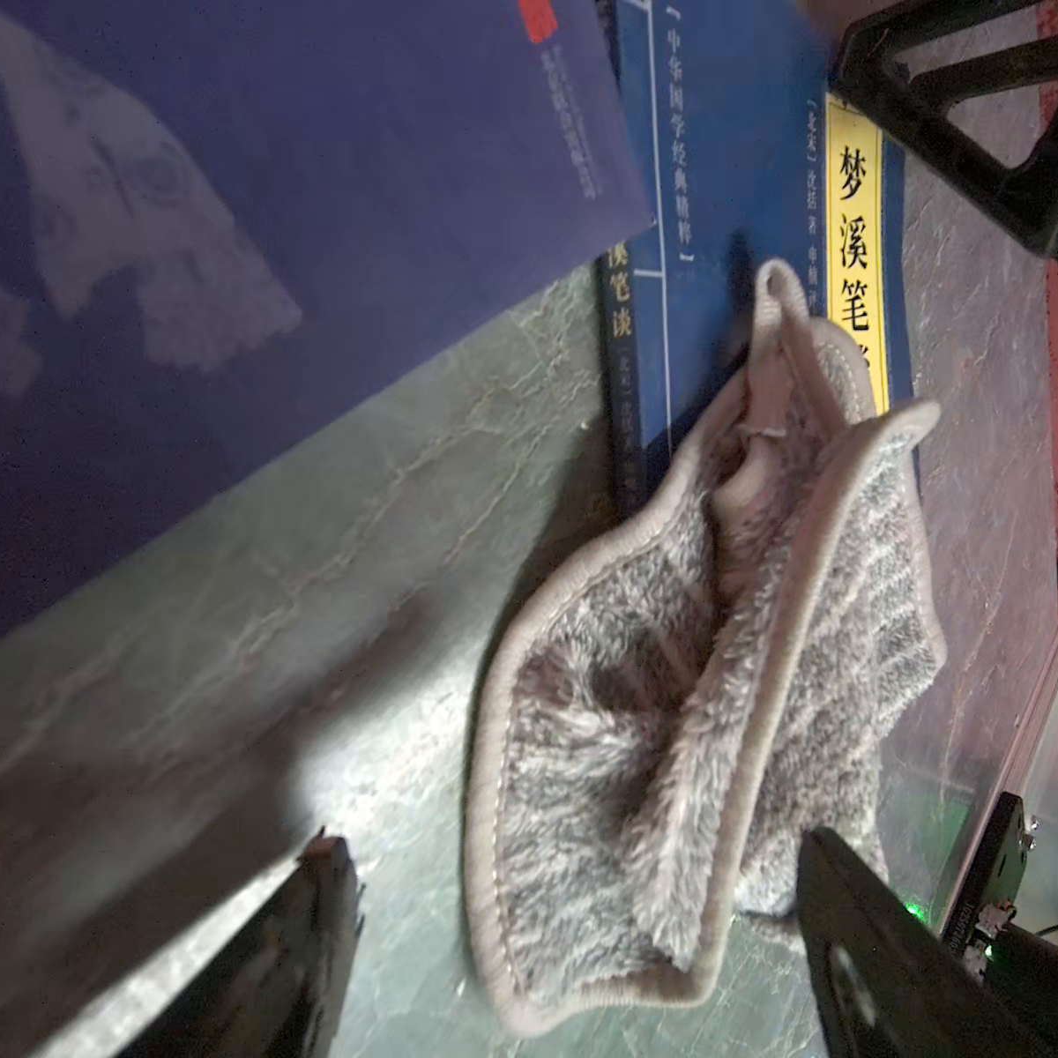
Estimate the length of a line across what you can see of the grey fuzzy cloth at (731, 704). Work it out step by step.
Real size: about 9.4 cm
Edge pixels: (551, 578), (875, 806)
Size in the image = sqrt((875 - 551)^2 + (806 - 578)^2) = 396 px
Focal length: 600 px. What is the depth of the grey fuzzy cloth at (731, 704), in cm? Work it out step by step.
Distance from the camera = focal length * real size / size in the image = 600 * 9.4 / 396 = 14.2 cm
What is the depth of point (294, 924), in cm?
7.5
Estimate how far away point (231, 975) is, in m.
0.066
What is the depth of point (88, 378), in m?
0.074
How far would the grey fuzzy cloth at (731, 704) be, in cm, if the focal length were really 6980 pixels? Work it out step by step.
Distance from the camera = focal length * real size / size in the image = 6980 * 9.4 / 396 = 165.7 cm
